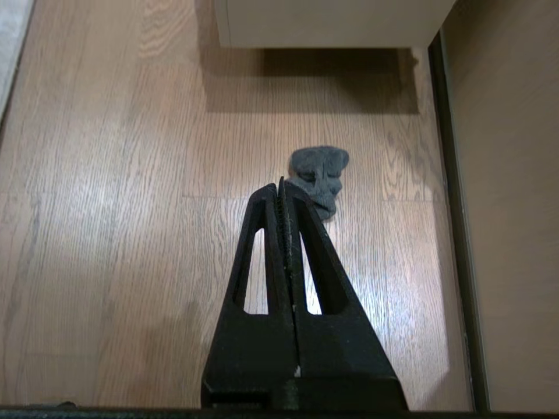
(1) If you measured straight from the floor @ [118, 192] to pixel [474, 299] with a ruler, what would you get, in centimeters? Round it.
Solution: 66 centimeters
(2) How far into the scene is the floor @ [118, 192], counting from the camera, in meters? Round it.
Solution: 0.70 meters
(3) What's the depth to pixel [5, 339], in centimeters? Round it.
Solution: 61 centimeters
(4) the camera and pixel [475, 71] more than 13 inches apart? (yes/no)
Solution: Yes
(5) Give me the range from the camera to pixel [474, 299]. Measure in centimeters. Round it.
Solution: 63 centimeters
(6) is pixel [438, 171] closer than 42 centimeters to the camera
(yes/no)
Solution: No
